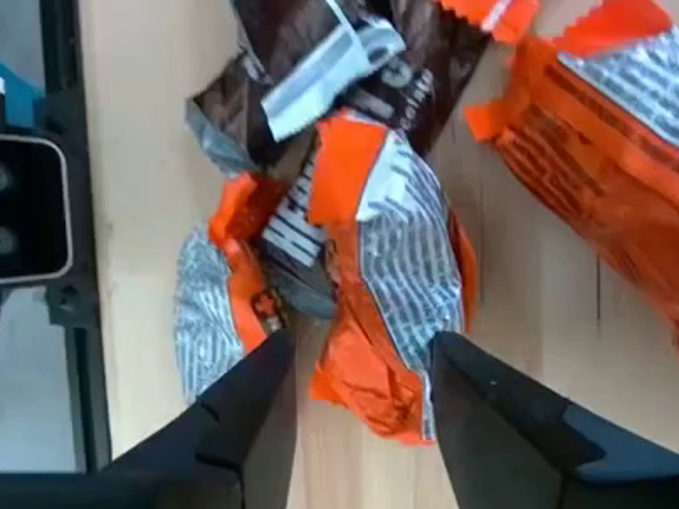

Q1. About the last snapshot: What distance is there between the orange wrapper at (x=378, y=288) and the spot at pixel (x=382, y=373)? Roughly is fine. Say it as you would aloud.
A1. Two centimetres.

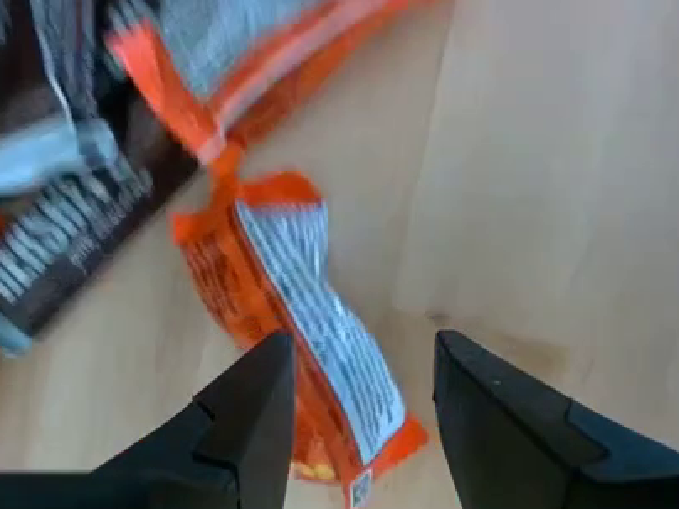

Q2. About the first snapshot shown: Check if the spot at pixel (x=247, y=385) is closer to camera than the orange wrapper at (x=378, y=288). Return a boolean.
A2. True

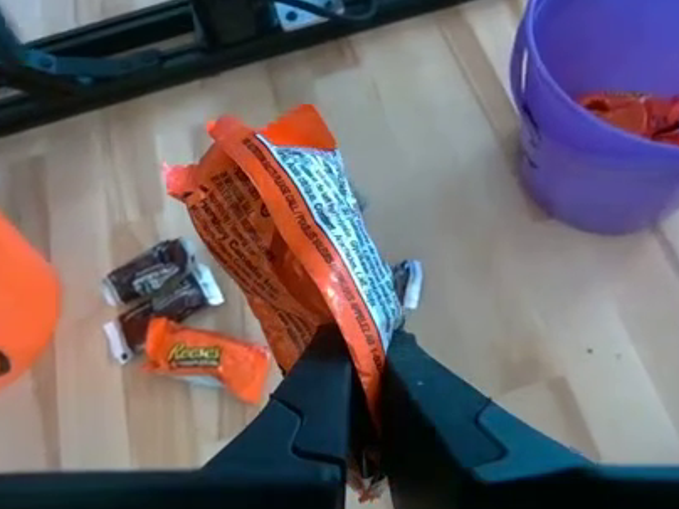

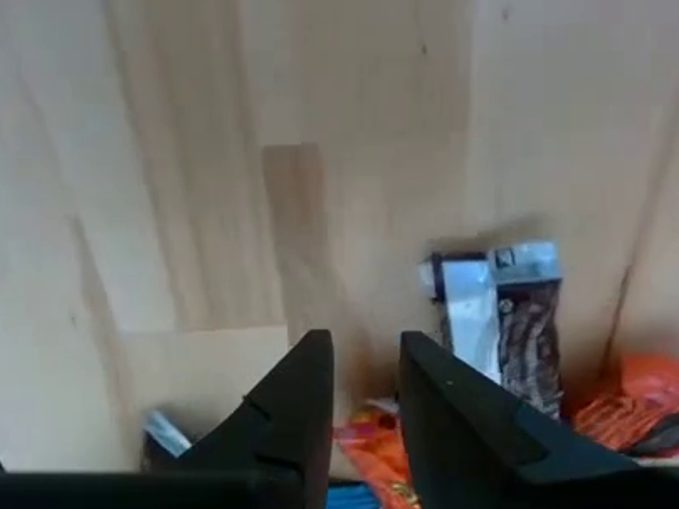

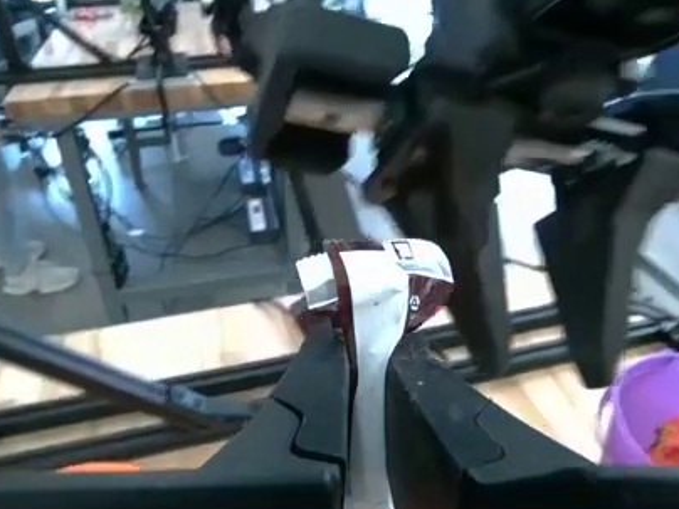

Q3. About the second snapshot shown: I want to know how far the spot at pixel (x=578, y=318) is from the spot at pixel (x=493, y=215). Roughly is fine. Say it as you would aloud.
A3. Three centimetres.

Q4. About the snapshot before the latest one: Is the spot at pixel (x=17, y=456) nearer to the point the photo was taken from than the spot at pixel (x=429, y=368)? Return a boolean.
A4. False

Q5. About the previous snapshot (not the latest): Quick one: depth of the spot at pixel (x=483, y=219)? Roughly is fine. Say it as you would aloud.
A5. Twelve centimetres.

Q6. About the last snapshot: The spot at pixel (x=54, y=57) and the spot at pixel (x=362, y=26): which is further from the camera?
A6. The spot at pixel (x=54, y=57).

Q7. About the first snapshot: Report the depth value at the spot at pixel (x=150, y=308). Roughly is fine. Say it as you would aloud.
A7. Seventeen centimetres.

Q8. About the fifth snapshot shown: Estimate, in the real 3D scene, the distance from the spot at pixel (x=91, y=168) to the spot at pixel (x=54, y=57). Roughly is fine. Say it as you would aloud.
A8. Thirty-one centimetres.

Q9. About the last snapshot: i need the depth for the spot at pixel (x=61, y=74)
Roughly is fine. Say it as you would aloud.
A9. One hundred thirty-nine centimetres.

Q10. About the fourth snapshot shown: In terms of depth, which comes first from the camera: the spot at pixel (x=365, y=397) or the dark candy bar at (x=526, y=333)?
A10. The dark candy bar at (x=526, y=333).

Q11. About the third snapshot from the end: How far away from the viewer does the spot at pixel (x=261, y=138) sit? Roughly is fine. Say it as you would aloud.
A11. Eleven centimetres.

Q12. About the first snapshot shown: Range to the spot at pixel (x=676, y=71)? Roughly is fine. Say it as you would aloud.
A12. Nine centimetres.

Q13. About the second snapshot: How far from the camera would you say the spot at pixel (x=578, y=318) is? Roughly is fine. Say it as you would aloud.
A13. Thirteen centimetres.

